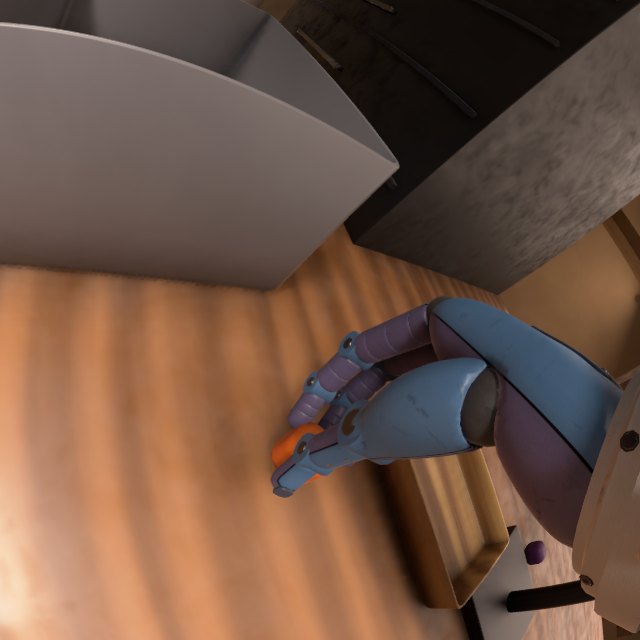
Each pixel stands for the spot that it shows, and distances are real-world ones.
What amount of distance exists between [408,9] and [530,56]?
245 mm

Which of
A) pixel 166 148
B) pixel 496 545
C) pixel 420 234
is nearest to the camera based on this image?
pixel 166 148

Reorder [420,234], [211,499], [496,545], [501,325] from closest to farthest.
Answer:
[501,325]
[211,499]
[496,545]
[420,234]

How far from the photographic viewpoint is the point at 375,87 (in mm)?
396

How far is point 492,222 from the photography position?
18.33 inches

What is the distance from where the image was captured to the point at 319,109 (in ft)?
0.850

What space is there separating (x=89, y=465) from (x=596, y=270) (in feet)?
5.434

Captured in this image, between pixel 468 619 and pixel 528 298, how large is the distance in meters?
1.451

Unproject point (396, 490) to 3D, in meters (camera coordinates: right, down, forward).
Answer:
(0.062, 0.137, 0.239)

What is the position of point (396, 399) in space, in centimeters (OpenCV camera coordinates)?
(2.3, 2.4, 9.7)

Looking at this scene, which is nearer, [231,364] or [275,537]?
[275,537]

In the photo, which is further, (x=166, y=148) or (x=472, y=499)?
(x=472, y=499)

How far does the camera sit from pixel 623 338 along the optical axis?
98.4 cm

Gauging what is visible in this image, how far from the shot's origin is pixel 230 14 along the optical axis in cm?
34.6

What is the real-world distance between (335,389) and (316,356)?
0.101 meters

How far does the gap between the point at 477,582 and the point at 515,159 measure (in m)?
0.470

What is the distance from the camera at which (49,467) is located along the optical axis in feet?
0.386

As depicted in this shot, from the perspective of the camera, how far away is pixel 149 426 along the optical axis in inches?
6.55

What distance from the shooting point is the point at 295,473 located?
15.0 centimetres

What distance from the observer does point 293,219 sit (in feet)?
0.677

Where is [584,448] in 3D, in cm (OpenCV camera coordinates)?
(5.2, 2.5, 4.7)

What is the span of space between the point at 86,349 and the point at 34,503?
9.4 centimetres
